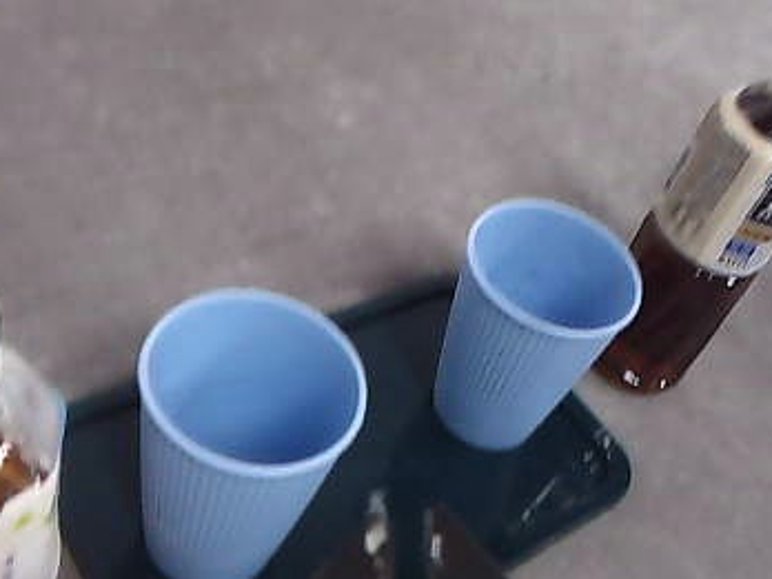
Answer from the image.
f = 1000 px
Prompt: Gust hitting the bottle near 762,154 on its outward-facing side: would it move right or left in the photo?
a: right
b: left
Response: b

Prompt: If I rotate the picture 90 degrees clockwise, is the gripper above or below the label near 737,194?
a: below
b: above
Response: b

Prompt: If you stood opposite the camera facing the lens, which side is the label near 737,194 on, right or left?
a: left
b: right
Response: a

